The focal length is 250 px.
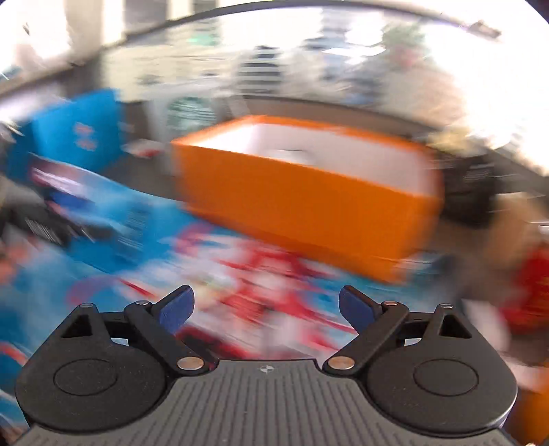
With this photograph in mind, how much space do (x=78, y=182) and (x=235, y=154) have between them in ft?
1.23

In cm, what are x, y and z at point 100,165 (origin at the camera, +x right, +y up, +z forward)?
(-41.3, 15.7, 53.5)

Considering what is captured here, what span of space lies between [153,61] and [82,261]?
61.4 cm

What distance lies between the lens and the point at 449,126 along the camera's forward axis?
0.37 m

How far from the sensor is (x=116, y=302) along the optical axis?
0.23 metres

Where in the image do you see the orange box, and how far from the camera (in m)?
(301, 202), 0.252 m

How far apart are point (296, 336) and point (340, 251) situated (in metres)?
0.10

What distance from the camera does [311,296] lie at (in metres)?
0.24

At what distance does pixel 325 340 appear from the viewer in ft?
0.65

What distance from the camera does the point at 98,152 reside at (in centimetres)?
52.1

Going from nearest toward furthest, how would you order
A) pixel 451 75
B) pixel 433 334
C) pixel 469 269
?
pixel 433 334 → pixel 469 269 → pixel 451 75

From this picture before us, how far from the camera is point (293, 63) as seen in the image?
0.45 m

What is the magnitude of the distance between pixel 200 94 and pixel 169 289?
1.089ft

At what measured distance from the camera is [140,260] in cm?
27.9

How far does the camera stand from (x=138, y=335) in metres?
0.07

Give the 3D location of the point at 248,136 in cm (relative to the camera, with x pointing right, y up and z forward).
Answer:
(-2.9, 16.6, 44.4)

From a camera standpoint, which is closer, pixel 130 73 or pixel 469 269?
pixel 469 269

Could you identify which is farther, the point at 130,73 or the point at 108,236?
the point at 130,73
